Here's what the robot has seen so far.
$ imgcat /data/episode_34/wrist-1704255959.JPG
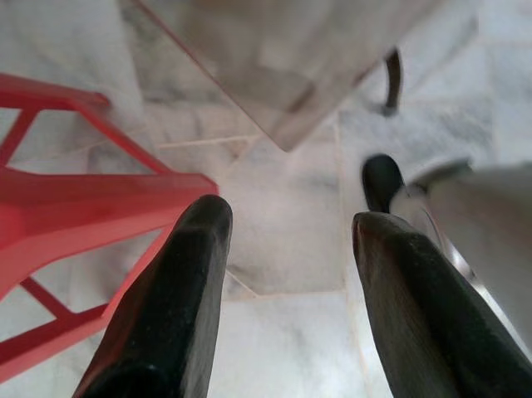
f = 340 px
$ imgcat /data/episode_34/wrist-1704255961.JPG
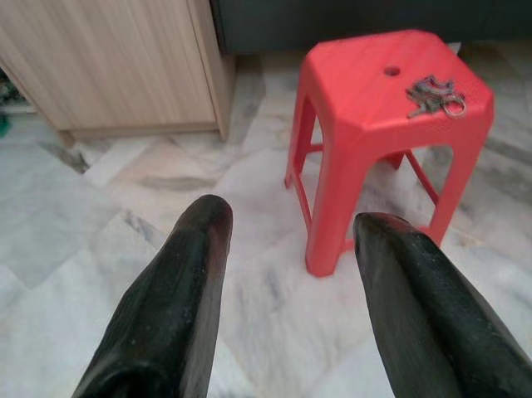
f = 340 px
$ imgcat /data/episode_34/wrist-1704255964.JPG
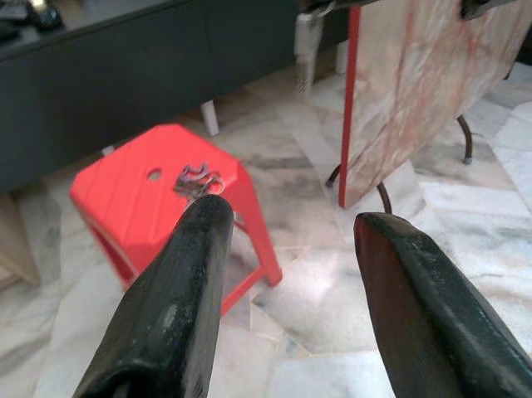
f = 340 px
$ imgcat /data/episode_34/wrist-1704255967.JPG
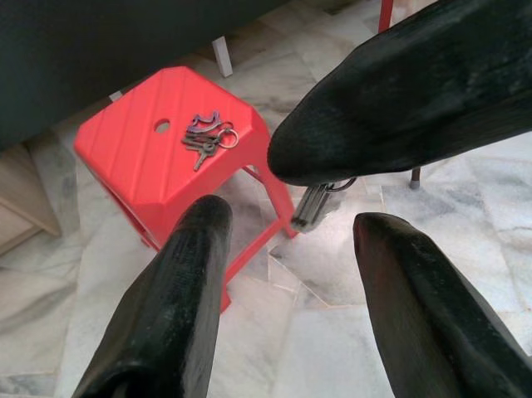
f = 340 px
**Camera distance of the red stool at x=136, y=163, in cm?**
56.9 cm

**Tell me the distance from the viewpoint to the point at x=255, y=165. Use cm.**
63.1 cm

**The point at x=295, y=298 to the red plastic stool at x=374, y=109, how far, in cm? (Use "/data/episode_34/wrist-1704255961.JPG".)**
48.8 cm

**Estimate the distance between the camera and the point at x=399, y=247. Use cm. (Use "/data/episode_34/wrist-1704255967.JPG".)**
7.4 cm

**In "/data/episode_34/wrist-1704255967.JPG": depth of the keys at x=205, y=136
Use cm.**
57.1 cm

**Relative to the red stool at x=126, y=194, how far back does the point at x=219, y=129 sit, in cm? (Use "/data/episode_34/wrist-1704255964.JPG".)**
82.9 cm

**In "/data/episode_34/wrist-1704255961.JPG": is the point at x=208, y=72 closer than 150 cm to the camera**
yes

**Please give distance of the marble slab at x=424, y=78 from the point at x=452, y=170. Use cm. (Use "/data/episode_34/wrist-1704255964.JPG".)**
58.9 cm

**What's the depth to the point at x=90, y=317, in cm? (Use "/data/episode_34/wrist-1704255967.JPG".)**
89.5 cm

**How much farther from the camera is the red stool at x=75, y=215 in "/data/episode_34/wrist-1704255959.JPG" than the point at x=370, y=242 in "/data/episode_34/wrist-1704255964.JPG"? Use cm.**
24.3 cm

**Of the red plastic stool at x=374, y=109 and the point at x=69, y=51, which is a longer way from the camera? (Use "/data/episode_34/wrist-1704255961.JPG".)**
the point at x=69, y=51

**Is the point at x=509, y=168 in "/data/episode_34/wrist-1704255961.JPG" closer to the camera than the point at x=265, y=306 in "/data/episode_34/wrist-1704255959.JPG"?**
no

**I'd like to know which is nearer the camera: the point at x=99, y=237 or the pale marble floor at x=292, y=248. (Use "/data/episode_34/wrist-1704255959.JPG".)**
the point at x=99, y=237

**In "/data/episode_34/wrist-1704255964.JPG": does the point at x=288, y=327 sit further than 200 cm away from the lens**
no

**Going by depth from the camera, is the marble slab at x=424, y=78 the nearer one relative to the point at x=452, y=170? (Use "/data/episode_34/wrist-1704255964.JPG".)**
yes

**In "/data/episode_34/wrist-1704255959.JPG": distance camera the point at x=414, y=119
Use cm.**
61.0 cm

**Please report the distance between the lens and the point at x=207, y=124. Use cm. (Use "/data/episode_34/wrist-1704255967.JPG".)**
58.9 cm

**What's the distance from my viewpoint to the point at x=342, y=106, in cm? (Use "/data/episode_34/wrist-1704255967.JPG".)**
7.9 cm

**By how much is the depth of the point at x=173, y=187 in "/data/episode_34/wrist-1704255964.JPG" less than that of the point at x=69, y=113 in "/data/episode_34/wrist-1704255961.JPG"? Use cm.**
43.2 cm

